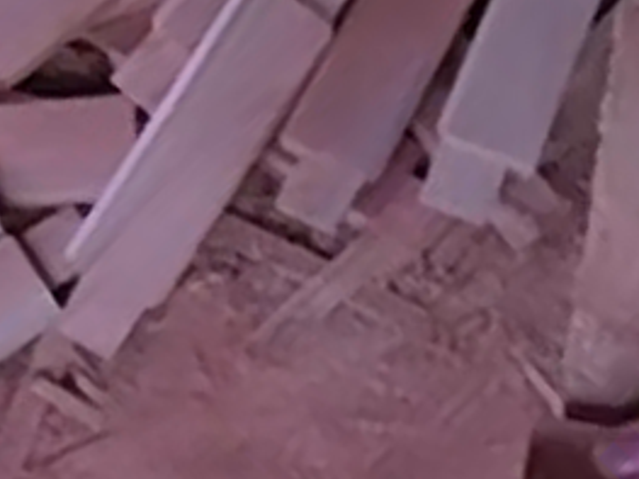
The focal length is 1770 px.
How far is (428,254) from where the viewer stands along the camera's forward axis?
1332 millimetres

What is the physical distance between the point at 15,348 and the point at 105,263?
0.091m

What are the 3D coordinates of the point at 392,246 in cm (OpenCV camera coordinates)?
(5.5, 0.5, 133.8)

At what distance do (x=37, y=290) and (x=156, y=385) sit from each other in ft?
0.375

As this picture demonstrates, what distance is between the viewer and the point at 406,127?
1336mm

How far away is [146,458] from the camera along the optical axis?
1.322 m

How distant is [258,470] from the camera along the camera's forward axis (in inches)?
51.47

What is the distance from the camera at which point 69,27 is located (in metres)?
1.356

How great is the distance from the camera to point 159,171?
1.347 m

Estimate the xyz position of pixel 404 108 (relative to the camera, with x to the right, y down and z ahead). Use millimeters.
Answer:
(64, -99, 1337)

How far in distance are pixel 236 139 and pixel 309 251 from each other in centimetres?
10.2

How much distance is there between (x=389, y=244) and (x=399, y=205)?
0.030 metres

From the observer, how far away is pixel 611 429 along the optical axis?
54.9 centimetres

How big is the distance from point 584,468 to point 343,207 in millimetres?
792

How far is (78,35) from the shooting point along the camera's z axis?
4.494 feet

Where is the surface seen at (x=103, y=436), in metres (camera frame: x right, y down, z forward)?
(-0.159, 0.145, 1.332)

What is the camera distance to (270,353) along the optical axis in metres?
1.336
